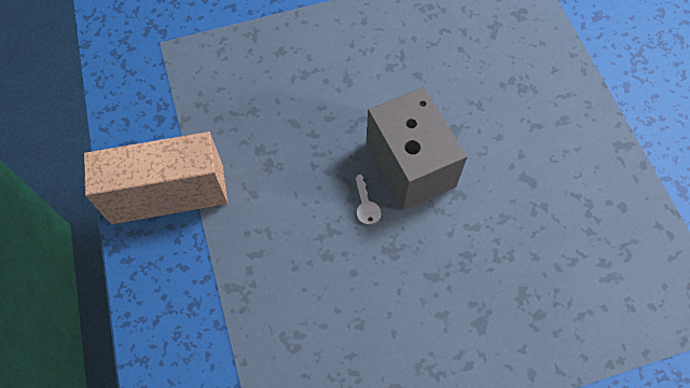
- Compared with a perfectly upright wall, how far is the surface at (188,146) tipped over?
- 90°.
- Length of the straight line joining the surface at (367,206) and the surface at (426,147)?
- 0.068 m.
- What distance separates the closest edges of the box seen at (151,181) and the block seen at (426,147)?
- 0.116 m.
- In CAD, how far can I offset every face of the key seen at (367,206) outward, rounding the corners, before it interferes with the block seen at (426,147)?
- 0.016 m.
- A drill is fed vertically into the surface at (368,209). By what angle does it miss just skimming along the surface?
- 90°.
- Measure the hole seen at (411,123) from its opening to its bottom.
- 0.008 m.
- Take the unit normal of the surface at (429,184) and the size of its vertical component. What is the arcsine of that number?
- 0°.
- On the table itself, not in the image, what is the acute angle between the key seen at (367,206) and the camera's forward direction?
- 21°.
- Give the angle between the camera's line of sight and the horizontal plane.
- 66°.
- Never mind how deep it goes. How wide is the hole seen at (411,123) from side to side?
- 0.008 m.
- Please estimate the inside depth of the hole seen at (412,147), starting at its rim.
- 0.014 m.
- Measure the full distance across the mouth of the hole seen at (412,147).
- 0.012 m.
